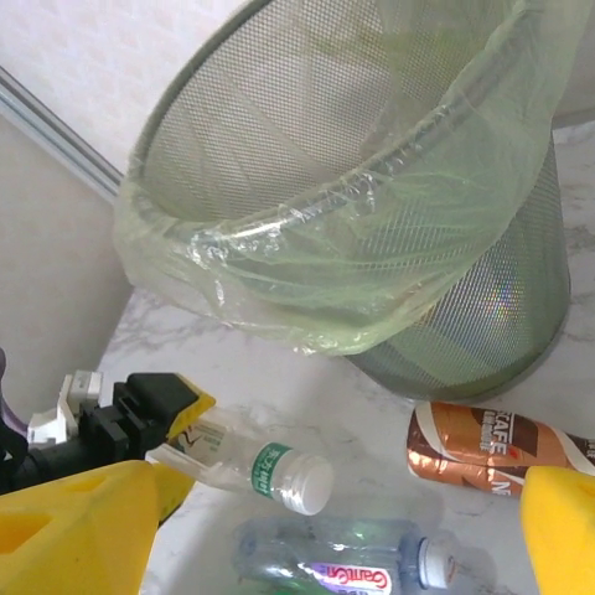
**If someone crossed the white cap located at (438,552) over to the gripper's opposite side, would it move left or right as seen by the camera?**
Left.

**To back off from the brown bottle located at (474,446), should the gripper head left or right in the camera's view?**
Left.

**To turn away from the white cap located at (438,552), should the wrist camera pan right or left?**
Left.

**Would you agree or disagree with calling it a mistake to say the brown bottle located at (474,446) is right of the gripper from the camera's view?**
Disagree.

